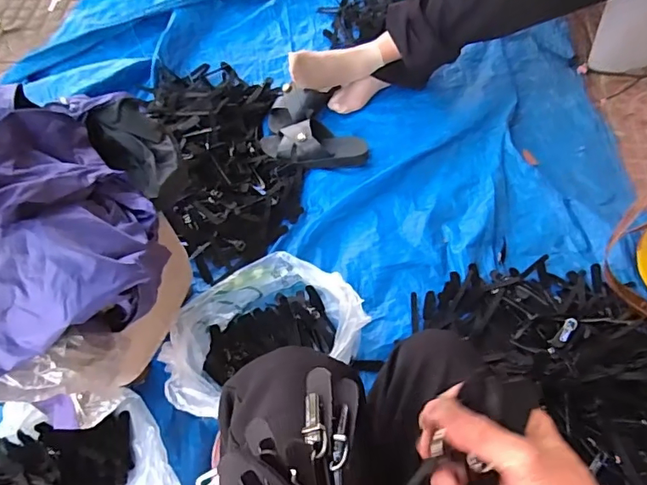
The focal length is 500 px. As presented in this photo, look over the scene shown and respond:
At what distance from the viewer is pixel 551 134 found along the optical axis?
3.620 ft

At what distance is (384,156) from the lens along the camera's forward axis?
1080 mm

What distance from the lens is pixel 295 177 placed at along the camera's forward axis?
1049mm

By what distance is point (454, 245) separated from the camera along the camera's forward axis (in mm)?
959

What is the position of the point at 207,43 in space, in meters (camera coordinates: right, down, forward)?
(-0.295, -0.504, 1.321)

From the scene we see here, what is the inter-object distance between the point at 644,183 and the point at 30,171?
109.2cm

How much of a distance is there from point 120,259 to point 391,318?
48.8cm

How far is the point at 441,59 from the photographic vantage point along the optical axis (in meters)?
1.07

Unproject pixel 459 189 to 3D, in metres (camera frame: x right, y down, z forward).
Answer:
(0.281, -0.106, 1.031)

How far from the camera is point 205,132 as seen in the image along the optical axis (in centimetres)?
103.7

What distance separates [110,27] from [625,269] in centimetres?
133.5

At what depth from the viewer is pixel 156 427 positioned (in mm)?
768

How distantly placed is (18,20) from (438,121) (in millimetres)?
1181

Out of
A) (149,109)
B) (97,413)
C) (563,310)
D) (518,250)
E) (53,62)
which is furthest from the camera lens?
(53,62)

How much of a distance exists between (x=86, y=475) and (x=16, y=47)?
3.929 feet

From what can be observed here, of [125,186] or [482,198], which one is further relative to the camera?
[482,198]

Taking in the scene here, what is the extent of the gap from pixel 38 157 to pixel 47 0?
1.11 meters

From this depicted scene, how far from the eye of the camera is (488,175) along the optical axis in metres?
1.02

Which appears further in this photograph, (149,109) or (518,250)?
(149,109)

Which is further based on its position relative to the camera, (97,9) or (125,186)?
(97,9)

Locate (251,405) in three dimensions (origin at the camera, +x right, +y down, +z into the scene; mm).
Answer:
(-60, 137, 411)

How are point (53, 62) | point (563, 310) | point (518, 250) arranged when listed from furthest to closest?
point (53, 62) > point (518, 250) > point (563, 310)

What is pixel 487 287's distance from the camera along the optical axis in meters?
0.89
